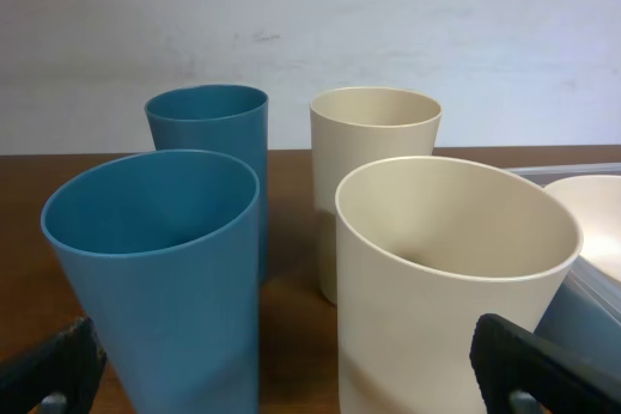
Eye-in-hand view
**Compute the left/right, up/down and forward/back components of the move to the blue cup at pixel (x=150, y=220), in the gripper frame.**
left 7.5 centimeters, down 3.0 centimeters, forward 11.1 centimeters

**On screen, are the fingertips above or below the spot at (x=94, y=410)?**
above

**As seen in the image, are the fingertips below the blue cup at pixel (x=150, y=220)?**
yep

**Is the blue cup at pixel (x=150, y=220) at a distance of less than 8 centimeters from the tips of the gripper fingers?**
nope

